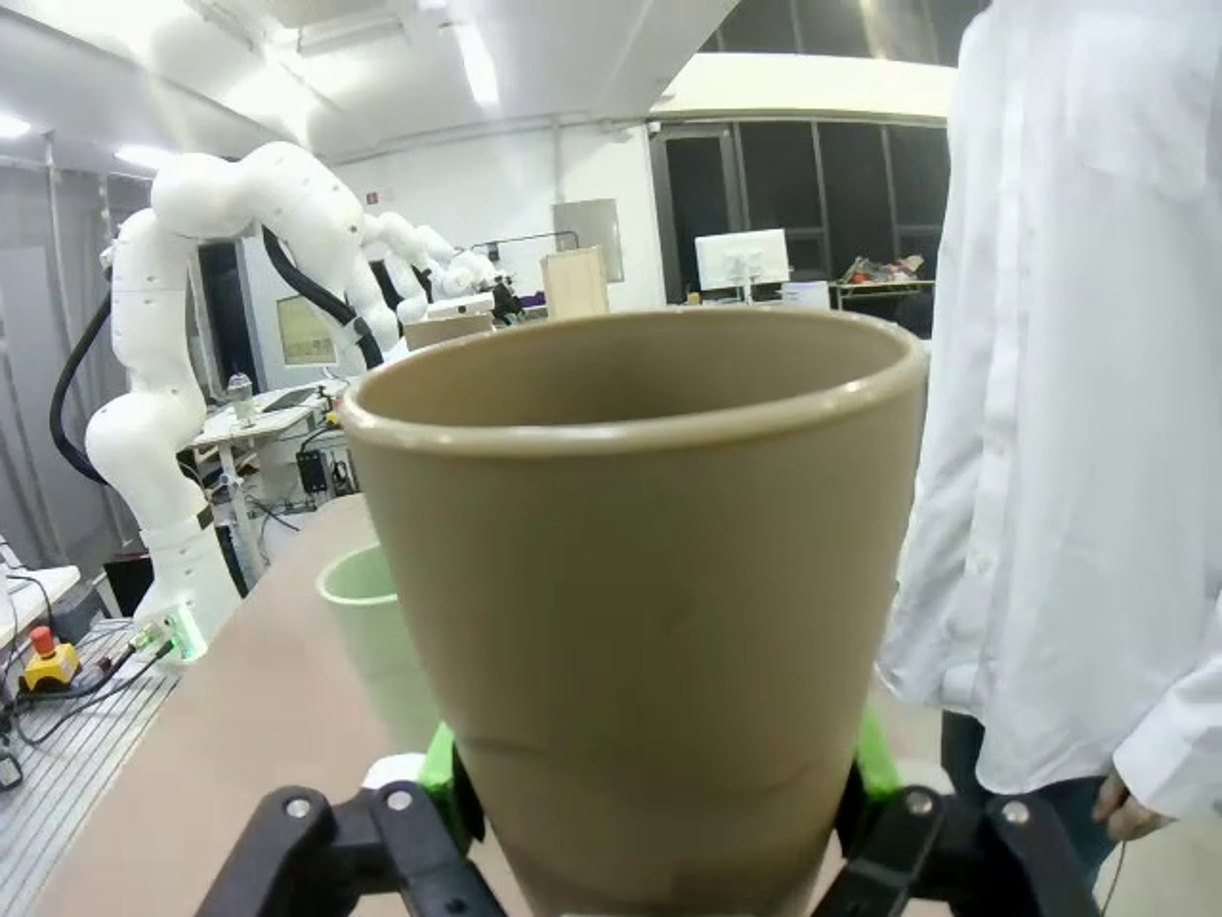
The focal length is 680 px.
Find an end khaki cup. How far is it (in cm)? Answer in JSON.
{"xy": [638, 514], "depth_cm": 5.7}
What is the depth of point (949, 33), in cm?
484.3
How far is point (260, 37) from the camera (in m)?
2.750
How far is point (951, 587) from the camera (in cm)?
53.0
